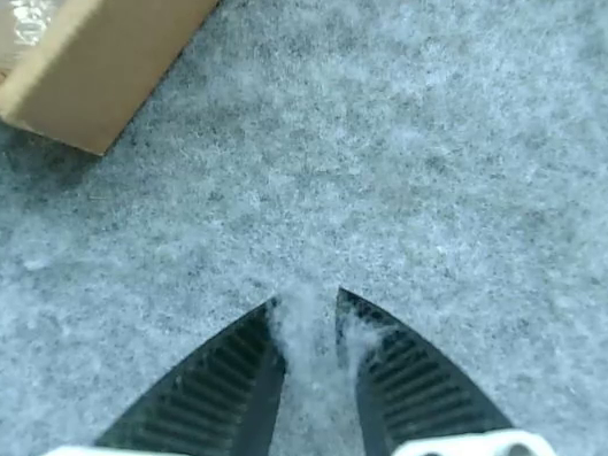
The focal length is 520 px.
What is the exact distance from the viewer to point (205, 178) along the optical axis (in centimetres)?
13.8

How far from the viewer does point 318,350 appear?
5.21 inches

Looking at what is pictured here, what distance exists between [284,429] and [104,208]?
2.95 inches

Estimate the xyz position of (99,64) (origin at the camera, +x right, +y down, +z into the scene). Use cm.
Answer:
(-4.4, -3.5, 11.4)

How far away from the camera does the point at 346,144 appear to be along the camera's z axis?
0.13 m

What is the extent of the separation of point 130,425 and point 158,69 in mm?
89

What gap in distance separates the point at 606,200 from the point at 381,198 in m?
0.06

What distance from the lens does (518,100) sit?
13.0 centimetres

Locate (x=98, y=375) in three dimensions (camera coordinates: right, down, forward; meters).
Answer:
(-0.054, 0.039, 0.138)

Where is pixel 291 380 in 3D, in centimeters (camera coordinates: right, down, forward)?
(-0.3, 3.9, 13.3)

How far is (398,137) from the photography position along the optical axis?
5.22 inches

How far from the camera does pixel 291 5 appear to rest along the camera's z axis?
137 mm

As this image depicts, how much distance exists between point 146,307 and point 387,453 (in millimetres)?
78

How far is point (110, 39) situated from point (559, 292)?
4.67 inches

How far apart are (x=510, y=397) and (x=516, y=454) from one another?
0.171ft

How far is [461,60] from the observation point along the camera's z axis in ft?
0.43

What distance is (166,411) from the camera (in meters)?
0.09

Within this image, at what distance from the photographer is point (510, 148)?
129mm
